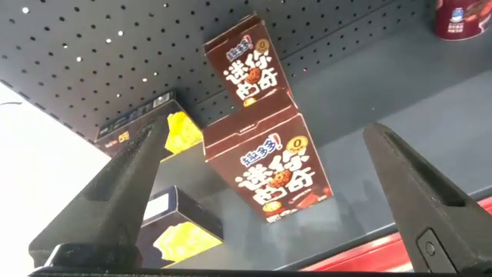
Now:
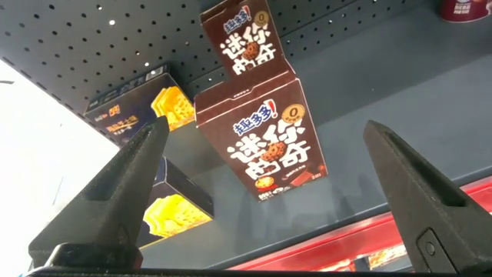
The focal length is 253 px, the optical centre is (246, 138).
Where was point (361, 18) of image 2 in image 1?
[359, 38]
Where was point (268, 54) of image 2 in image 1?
[270, 77]
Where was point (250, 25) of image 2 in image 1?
[251, 52]
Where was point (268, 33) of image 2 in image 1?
[269, 58]
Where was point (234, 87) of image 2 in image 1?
[240, 121]
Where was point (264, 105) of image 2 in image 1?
[269, 138]
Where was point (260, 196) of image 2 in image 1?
[268, 219]
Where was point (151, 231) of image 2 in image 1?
[163, 257]
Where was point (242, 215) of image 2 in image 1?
[251, 238]
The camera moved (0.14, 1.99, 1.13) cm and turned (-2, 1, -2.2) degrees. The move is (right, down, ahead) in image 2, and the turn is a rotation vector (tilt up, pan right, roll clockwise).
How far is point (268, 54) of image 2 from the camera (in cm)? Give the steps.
Match in image 1: (270, 77)
Lens distortion: small
Corrected for the turn = (270, 77) rotated by (2, -1, 2.2) degrees = (268, 69)
Parallax in y = 69 − 54 = 15 px
Pixels from centre = 69 − 138 = -69 px
Depth = (focal length × move down − pixels from centre × move ahead) / parallax = (253 × 1.99 − (-69) × 1.13) / 15 = (503.47 − (-77.97)) / 15 = 581.44 / 15 = 38.8 cm
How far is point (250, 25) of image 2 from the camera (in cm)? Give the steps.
Match in image 1: (251, 52)
Lens distortion: small
Corrected for the turn = (251, 52) rotated by (2, -1, 2.2) degrees = (250, 42)
Parallax in y = 42 − 25 = 17 px
Pixels from centre = 42 − 138 = -96 px
Depth = (focal length × move down − pixels from centre × move ahead) / parallax = (253 × 1.99 − (-96) × 1.13) / 17 = (503.47 − (-108.48)) / 17 = 611.95 / 17 = 36.0 cm
